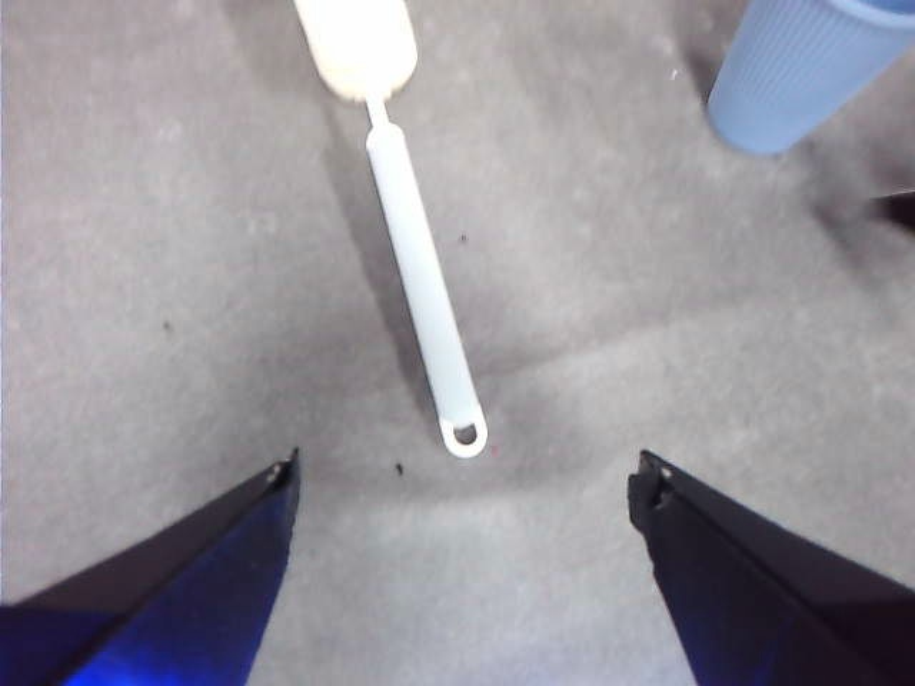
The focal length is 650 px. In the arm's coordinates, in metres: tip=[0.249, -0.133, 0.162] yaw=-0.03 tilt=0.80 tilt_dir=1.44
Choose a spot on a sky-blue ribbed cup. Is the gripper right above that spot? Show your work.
Sky-blue ribbed cup: at (802, 56)
Going straight down, the gripper lands at: (432, 562)
Error right in the image ≈ 0.157 m
Error up in the image ≈ 0.205 m
Image right, in the arm's axes = (cos(yaw), sin(yaw)) = (cos(-0.03), sin(-0.03)) = (1.000, -0.030)
Image up, in the arm's axes = (-sin(yaw), cos(yaw)) = (0.030, 1.000)
Move = error right * image right + error up * image up = 0.157 * (1.000, -0.030) + 0.205 * (0.030, 1.000) = (0.163, 0.200) m
New position = tip + move = (0.249, -0.133) + (0.163, 0.200) = (0.412, 0.067) m
Length of the move = sqrt(0.163^2 + 0.200^2) = 0.258 m
Lined up (within 0.02 m)? 0.258 >= 0.02, so no
